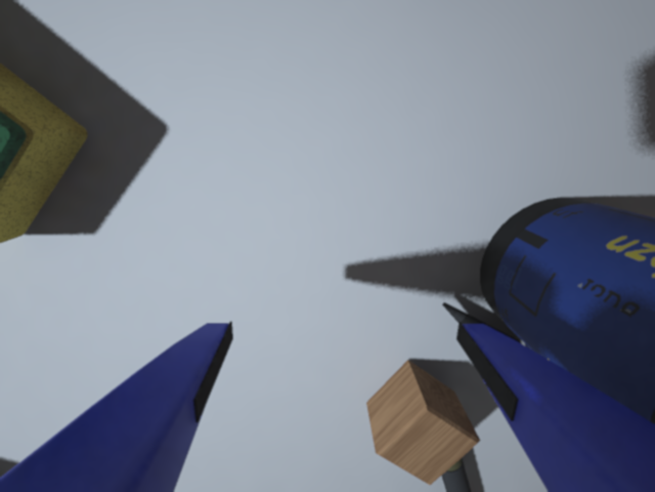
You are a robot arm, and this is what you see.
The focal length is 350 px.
Operator: Could you tell me how far apart the spot at pixel [647, 131] and the cube at pixel [420, 423] really are? Tell me briefly.
Robot: ~16.1 centimetres
Operator: Less than 20 centimetres from the camera: is that where the spot at pixel [598, 27] is?
Robot: Yes.
Operator: I want to know how far the cube at pixel [420, 423] is from the camera. Tell me briefly.
Robot: Around 15.3 centimetres.
Operator: Identify the one closer to the camera: the spot at pixel [426, 250] or the spot at pixel [583, 463]. Answer in a sentence.
Robot: Pretty sure it's the spot at pixel [583, 463].
Operator: So how far away from us is the spot at pixel [647, 131] in this picture? Tell me briefly.
Robot: 15.1 centimetres from the camera.
Operator: So how far is the spot at pixel [390, 172] from the spot at pixel [583, 463]? Tell me briefly.
Robot: Looks like 11.6 centimetres.
Operator: Find the depth of the spot at pixel [390, 172]. Tell me briefly.
Robot: Close to 15.3 centimetres.
Operator: distance camera the spot at pixel [475, 117]
Tell me briefly.
Robot: Approximately 14.7 centimetres.
